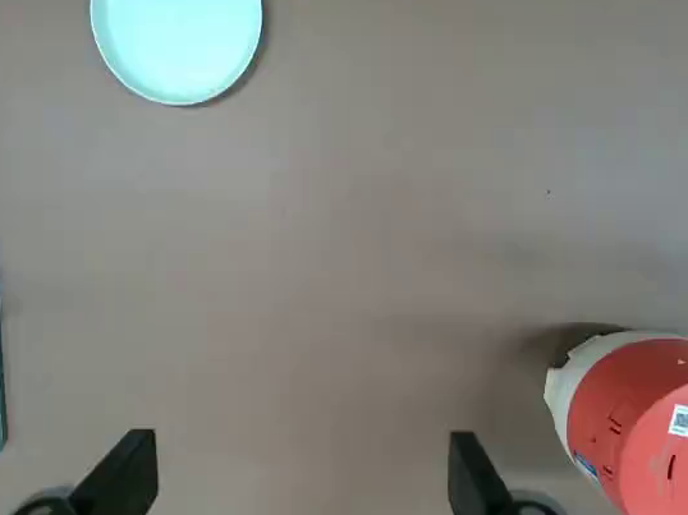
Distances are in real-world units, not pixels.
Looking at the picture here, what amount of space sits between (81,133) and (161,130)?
3.76 inches

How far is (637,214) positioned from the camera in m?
0.572

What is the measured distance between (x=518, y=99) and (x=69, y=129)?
0.511 metres

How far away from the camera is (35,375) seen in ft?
1.999

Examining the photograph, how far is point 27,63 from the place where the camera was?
561 mm

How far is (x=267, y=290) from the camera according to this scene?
590 mm

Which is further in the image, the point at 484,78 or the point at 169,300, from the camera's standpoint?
the point at 169,300

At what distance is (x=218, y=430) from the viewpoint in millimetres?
614

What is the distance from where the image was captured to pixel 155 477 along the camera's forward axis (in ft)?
0.465

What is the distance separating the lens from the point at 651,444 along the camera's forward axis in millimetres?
416

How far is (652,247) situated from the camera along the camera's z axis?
1.890 feet

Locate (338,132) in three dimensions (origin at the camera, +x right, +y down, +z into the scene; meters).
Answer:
(-0.007, -0.141, 0.565)

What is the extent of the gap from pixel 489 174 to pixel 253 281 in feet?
0.979

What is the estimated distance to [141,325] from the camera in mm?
598

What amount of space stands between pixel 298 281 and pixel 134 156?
0.239 m

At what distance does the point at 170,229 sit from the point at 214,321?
0.121 metres

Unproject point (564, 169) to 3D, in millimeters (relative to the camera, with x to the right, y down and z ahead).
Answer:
(248, -99, 567)

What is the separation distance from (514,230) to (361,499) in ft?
1.264

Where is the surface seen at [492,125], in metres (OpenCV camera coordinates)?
(0.166, -0.146, 0.562)
